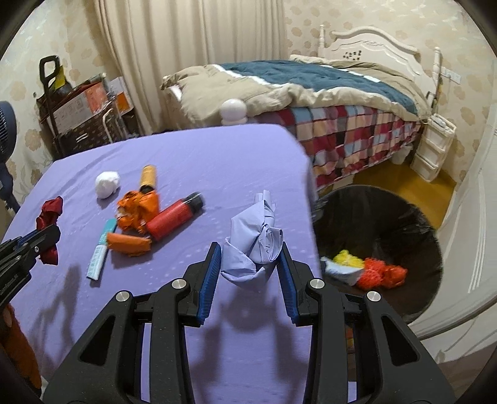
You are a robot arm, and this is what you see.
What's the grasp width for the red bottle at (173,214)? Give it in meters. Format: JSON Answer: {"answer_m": 0.024}
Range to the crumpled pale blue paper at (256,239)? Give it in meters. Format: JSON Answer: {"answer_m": 0.115}
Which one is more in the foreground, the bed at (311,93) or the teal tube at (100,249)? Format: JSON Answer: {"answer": "teal tube"}
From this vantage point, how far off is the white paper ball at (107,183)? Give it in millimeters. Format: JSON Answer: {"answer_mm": 225}
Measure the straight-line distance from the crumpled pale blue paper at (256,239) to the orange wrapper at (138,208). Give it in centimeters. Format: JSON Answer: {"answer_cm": 14.3}
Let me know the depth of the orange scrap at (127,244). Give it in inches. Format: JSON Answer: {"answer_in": 6.2}
